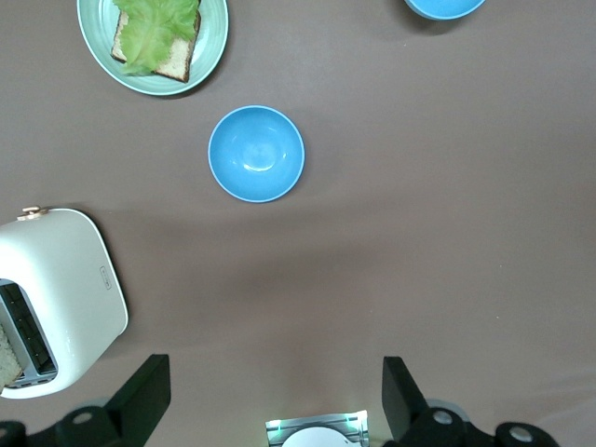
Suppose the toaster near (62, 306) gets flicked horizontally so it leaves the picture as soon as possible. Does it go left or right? left
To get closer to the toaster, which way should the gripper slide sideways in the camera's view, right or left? left
